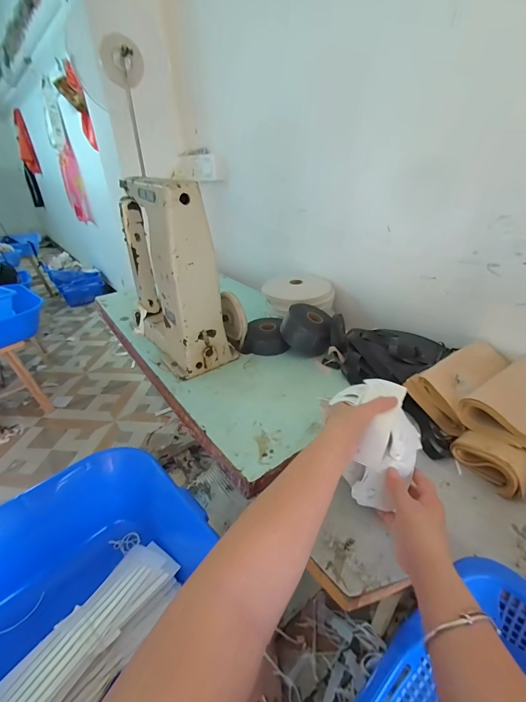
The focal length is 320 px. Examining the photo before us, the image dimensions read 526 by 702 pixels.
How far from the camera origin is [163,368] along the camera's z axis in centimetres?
78.1

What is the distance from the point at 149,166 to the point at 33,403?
57.81 inches

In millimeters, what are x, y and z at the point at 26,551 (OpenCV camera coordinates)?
(-467, 395, 641)

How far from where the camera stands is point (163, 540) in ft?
2.35

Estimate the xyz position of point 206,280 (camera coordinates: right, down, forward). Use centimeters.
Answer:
(-12.1, -15.0, 69.7)

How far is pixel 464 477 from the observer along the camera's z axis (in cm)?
51.0

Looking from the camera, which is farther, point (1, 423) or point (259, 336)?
point (1, 423)

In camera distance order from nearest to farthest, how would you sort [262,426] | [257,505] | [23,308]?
[257,505] → [262,426] → [23,308]

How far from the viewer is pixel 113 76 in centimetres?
67.7

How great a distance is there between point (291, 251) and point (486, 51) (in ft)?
2.92

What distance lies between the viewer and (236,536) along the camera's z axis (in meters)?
0.30

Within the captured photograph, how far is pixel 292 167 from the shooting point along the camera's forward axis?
126.1 cm

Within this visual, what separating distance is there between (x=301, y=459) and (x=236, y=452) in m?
0.21

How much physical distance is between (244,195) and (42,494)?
3.766ft

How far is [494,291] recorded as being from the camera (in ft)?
2.17

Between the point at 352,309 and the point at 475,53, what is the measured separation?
581 millimetres

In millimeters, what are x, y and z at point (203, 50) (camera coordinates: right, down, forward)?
(-193, -981, 1059)

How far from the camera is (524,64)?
1.691ft

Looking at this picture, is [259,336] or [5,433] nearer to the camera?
[259,336]

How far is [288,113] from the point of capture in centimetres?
117.7

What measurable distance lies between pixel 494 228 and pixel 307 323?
0.41 m

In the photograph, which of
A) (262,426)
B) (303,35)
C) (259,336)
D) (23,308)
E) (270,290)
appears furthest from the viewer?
(23,308)

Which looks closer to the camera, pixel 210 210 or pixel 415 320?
pixel 415 320
